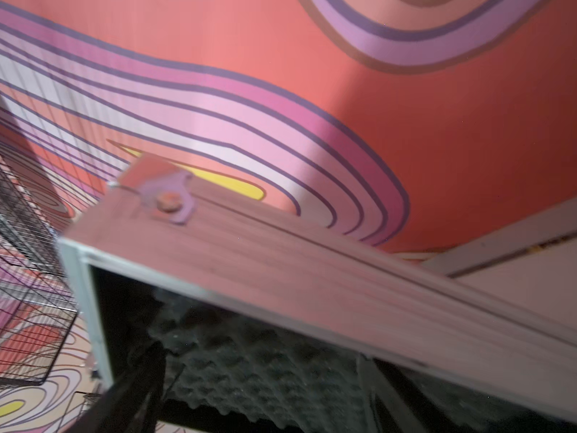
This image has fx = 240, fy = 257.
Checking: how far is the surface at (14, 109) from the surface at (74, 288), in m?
About 0.26 m apart.
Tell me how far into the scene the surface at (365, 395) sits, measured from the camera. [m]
Depth: 0.09 m.
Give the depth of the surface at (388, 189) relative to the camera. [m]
Estimated at 0.22 m.
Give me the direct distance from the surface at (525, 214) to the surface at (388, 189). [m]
Approximately 0.11 m.
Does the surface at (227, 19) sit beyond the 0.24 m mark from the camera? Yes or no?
no
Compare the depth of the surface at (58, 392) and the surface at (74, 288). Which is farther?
That would be the surface at (58, 392).
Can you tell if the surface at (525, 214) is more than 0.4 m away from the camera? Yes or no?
no
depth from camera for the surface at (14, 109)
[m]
That's 0.19 m.
